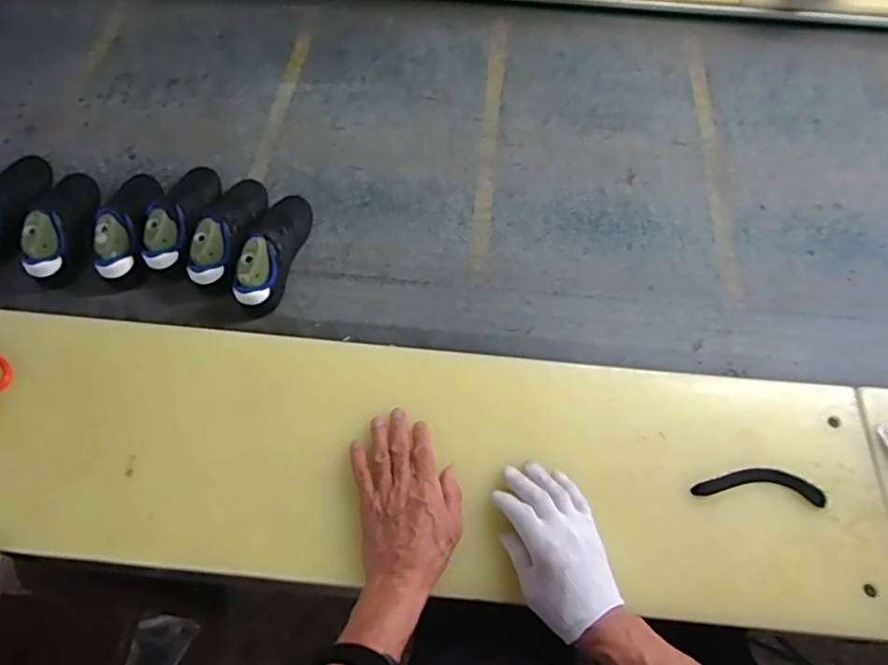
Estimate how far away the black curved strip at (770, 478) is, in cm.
62.9
